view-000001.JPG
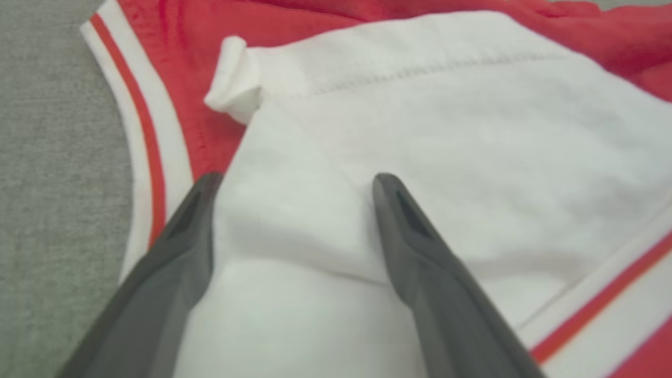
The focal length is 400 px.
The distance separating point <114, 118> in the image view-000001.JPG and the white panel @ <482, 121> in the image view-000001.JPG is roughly 0.104 m.
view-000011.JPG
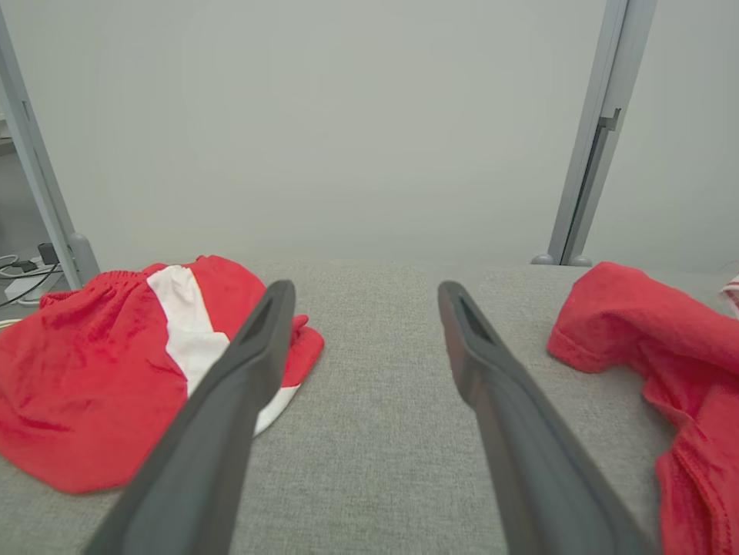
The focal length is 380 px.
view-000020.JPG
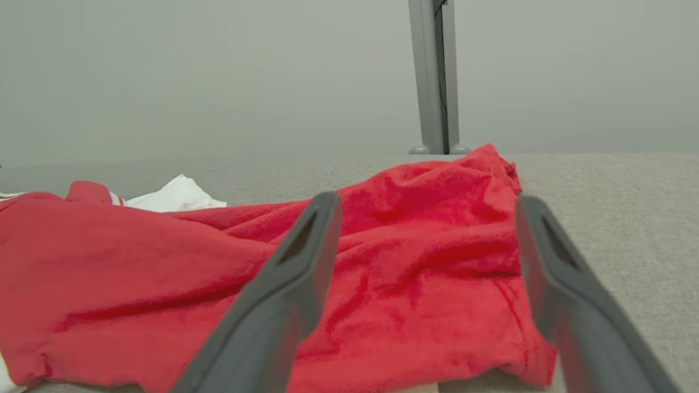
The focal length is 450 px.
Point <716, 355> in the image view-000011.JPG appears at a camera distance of 0.192 m.
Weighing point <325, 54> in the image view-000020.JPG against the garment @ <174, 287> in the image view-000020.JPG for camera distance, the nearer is the garment @ <174, 287> in the image view-000020.JPG.
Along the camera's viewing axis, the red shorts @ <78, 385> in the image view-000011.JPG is 0.244 m out.
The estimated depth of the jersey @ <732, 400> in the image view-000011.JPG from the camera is 0.182 m.
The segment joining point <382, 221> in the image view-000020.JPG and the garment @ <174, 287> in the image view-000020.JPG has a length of 0.128 m.
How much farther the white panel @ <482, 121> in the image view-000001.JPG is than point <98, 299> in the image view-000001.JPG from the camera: 0.021 m.
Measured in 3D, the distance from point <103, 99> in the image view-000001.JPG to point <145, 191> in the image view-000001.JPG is 0.039 m.
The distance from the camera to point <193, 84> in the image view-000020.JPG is 0.801 m.
